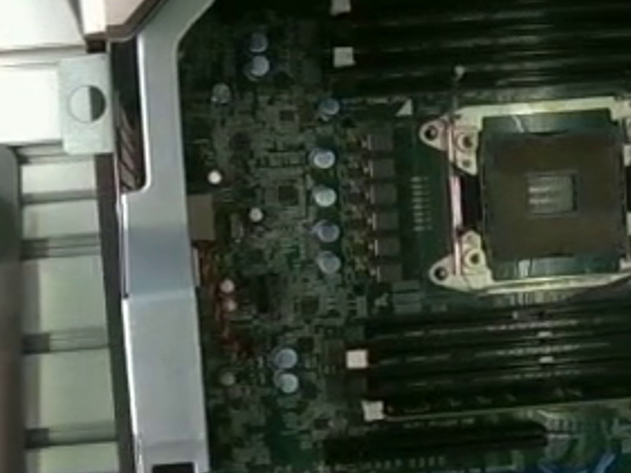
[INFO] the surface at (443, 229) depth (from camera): 36 cm
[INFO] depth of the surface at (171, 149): 22 cm
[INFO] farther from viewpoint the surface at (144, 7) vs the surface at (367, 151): the surface at (367, 151)
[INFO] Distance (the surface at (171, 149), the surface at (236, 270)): 14 cm
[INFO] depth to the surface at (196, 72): 35 cm
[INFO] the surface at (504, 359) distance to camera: 37 cm
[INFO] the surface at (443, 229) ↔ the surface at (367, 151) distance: 4 cm
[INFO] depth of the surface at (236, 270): 35 cm
